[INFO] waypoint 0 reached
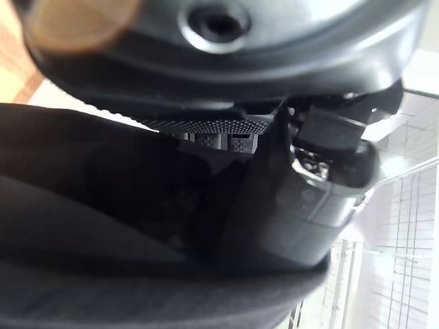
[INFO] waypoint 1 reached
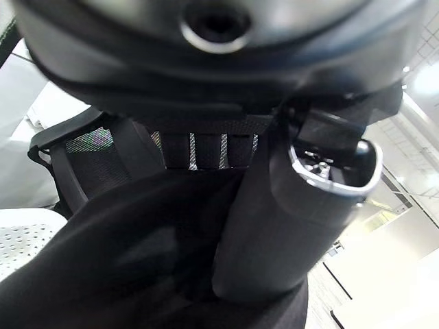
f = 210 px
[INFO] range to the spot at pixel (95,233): 8.7 centimetres
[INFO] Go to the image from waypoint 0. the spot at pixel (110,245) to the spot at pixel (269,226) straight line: 5.3 centimetres
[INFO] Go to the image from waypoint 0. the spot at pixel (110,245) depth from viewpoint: 6.9 centimetres
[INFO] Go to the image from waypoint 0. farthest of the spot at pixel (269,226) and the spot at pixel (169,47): The spot at pixel (269,226)
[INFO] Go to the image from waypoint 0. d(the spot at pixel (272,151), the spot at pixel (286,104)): 1.7 centimetres
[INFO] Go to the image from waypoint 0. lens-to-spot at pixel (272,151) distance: 6.9 centimetres
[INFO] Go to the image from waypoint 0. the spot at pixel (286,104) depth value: 7.1 centimetres
